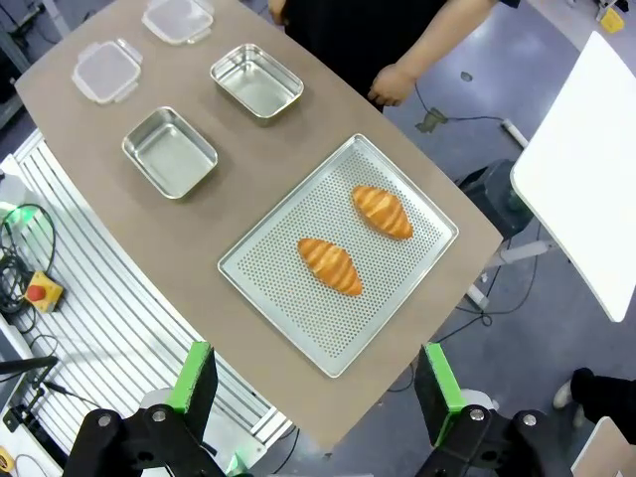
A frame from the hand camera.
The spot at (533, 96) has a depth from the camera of 202.5 cm.
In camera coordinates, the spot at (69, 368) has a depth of 68.6 cm.
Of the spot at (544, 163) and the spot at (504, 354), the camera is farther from the spot at (504, 354).
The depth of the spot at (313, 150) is 72.5 cm.
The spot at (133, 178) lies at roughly 65.9 cm from the camera.
